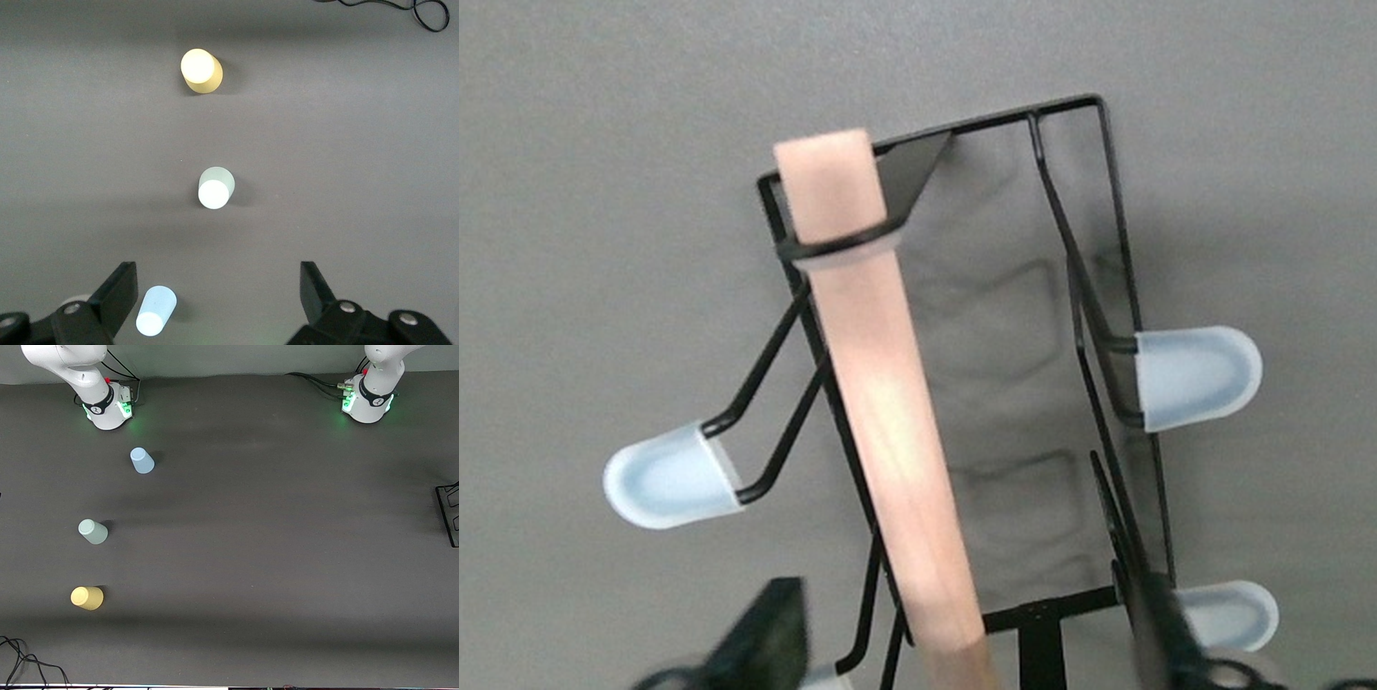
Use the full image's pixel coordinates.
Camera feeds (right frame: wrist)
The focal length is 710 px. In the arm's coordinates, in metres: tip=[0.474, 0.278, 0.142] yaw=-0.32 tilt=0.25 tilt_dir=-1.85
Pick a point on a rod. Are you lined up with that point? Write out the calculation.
Rod: pixel (891, 451)
Where the gripper would land: (971, 632)
Gap right in the image ~ -0.008 m
Gap up in the image ~ 0.064 m
Image right, in the arm's axes = (cos(yaw), sin(yaw)) = (cos(-0.32), sin(-0.32)) = (0.949, -0.315)
Image up, in the arm's axes = (-sin(yaw), cos(yaw)) = (0.315, 0.949)
Move = gap right * image right + gap up * image up = -0.008 * (0.949, -0.315) + 0.064 * (0.315, 0.949) = (0.013, 0.063) m
New position = tip + move = (0.474, 0.278) + (0.013, 0.063) = (0.487, 0.341) m
Length of the move = sqrt(0.013**2 + 0.063**2) = 0.064 m
Lined up (within 0.02 m)? 0.064 >= 0.02, so no
